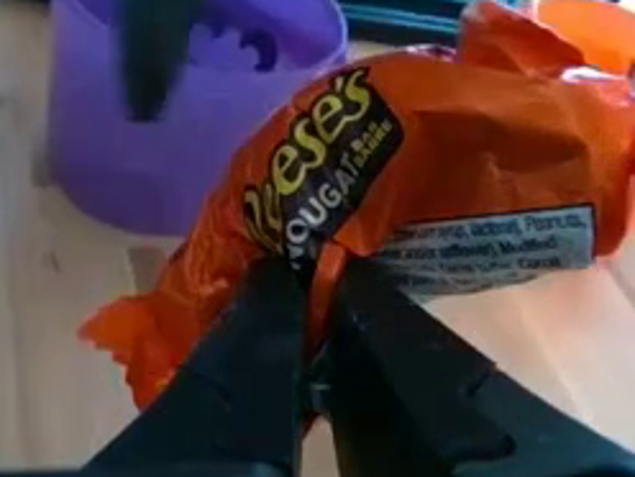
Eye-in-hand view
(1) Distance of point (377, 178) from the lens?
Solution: 10.1 cm
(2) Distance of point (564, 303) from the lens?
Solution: 51.3 cm
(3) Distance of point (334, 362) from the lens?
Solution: 9.4 cm
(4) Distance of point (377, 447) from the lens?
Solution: 7.9 cm
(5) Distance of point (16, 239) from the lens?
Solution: 39.1 cm
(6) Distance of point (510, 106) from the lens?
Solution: 10.3 cm
